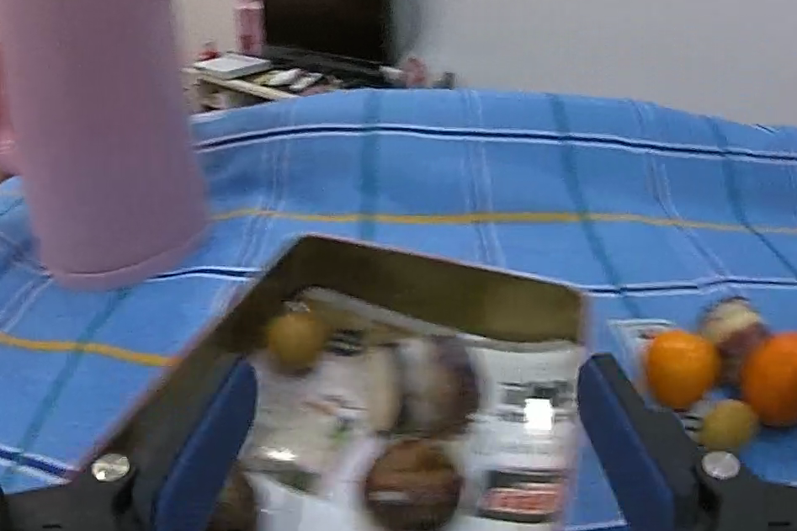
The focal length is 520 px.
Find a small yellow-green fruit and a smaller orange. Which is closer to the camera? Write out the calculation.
Small yellow-green fruit: at (295, 337), depth: about 23.0 cm
Smaller orange: at (679, 360), depth: about 20.6 cm
Depths: 20.6 < 23.0
Closer: smaller orange
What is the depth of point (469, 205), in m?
0.37
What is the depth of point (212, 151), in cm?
40.8
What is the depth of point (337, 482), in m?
0.18
